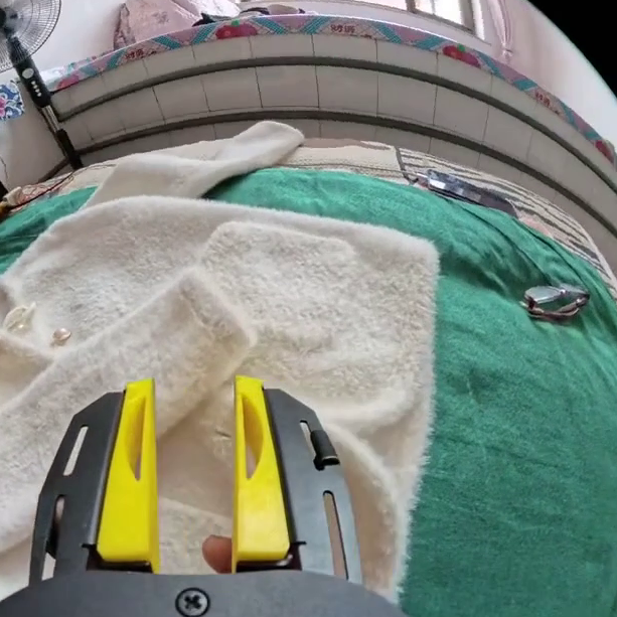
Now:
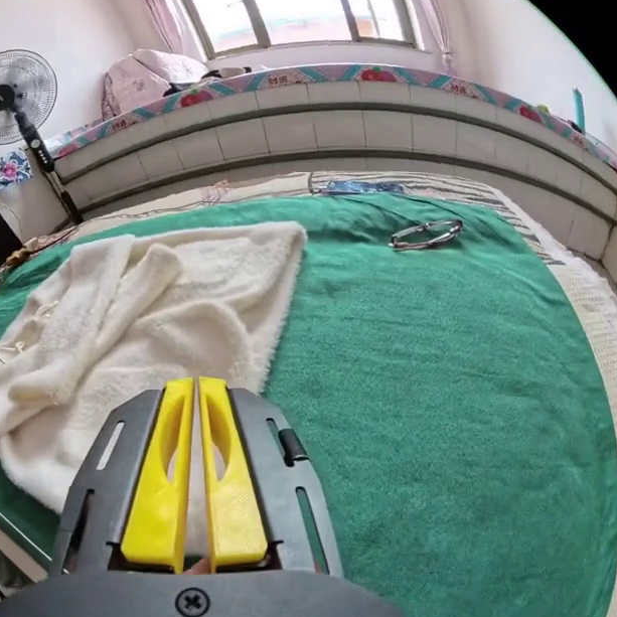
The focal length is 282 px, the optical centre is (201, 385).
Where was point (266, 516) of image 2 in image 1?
moved
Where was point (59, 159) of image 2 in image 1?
[58, 92]
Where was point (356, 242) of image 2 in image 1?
[488, 289]
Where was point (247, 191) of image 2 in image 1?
[316, 155]
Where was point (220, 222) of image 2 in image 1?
[292, 202]
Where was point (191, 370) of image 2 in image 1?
hidden
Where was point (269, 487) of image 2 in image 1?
moved
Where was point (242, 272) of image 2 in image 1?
[357, 324]
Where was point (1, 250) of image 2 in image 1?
out of view
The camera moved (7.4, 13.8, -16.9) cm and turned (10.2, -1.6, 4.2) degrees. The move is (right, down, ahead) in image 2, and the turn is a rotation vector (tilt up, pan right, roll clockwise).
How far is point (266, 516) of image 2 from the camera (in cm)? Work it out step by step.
Same point in image 1: it moved, so can't triangulate
Depth by eye ~ 6.6 cm
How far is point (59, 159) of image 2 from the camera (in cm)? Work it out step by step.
Same point in image 1: (58, 92)
Lens distortion: too large to triangulate
Depth by eye ~ 120.2 cm
